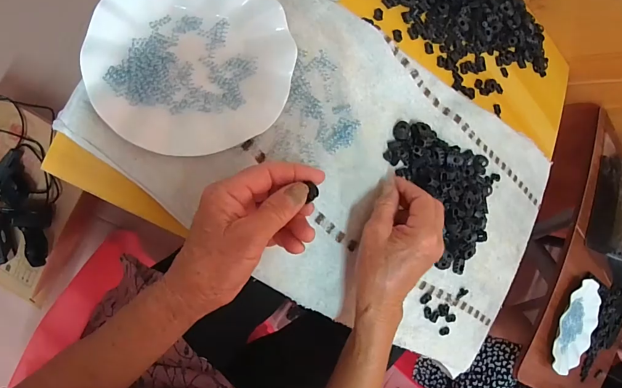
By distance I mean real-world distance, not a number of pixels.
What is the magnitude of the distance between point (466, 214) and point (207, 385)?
0.366 m

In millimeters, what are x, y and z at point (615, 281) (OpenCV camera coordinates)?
(716, 153, 645)

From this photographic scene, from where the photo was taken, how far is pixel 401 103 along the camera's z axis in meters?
0.408

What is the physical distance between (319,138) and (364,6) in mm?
175

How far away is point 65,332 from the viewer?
30.3cm

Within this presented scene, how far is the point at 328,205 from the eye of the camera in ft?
1.244

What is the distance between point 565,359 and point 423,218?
529mm

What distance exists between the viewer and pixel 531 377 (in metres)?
0.524

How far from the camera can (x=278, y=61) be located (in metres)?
0.334

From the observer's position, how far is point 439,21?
17.01 inches

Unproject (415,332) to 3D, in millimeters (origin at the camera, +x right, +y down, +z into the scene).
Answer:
(134, 167, 434)

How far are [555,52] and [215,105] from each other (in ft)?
2.002

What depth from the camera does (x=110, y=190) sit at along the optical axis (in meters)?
0.295

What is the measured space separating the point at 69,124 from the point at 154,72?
0.088 m

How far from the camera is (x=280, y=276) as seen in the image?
363mm

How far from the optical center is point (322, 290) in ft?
1.251

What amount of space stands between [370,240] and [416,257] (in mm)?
46

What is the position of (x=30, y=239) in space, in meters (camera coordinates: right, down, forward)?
(-0.427, 0.052, 0.460)
